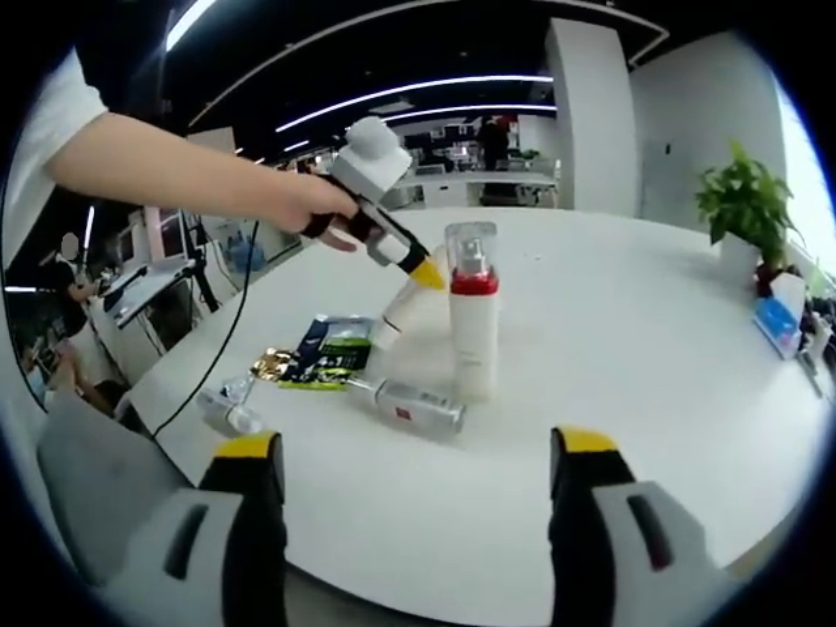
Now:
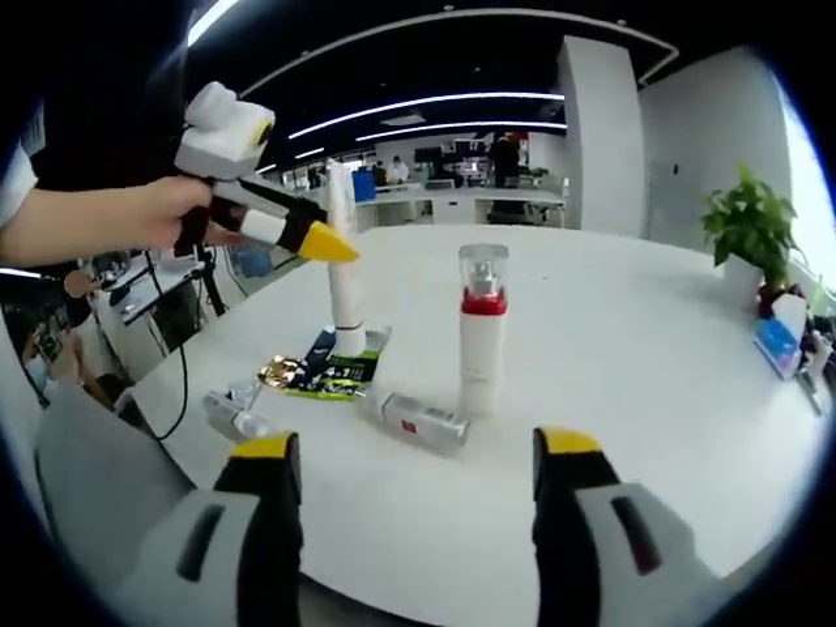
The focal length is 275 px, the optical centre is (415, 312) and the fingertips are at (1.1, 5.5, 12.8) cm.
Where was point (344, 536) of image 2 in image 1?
[338, 528]
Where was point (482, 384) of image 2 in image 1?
[476, 367]
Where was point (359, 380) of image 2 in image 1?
[352, 368]
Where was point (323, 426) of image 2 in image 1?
[316, 417]
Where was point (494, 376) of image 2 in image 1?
[488, 359]
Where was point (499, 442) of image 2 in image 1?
[496, 426]
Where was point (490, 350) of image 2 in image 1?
[483, 331]
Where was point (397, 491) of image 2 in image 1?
[392, 481]
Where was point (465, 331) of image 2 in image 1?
[456, 312]
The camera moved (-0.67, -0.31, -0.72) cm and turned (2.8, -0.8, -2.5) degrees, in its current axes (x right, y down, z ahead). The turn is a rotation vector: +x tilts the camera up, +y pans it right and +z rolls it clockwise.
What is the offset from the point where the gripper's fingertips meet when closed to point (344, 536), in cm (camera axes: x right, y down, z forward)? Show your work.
Match in image 1: (338, 528)
Lens distortion: too large to triangulate
Estimated depth ≈ 15.7 cm
Right of the camera ≈ -5.6 cm
Down from the camera ≈ 17.7 cm
From the fingertips = (right, down, depth) − fingertips = (-5.6, 17.7, 15.7) − (1.1, 5.5, 12.8) = (-6.7, 12.2, 2.9) cm
Would closing now pinch that exact spot? no
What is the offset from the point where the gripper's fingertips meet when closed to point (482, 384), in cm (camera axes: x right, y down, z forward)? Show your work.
Match in image 1: (476, 367)
Lens distortion: small
Without the rotation = (476, 367) rotated by (-2.8, 0.8, 2.5) degrees = (478, 384)
Shift in x = 478 − 482 = -4 px, too small to triangulate
Estimated depth ≈ 24.1 cm
Right of the camera ≈ 6.2 cm
Down from the camera ≈ 6.7 cm
From the fingertips = (right, down, depth) − fingertips = (6.2, 6.7, 24.1) − (1.1, 5.5, 12.8) = (5.1, 1.2, 11.3) cm
Would closing now pinch that exact spot? no
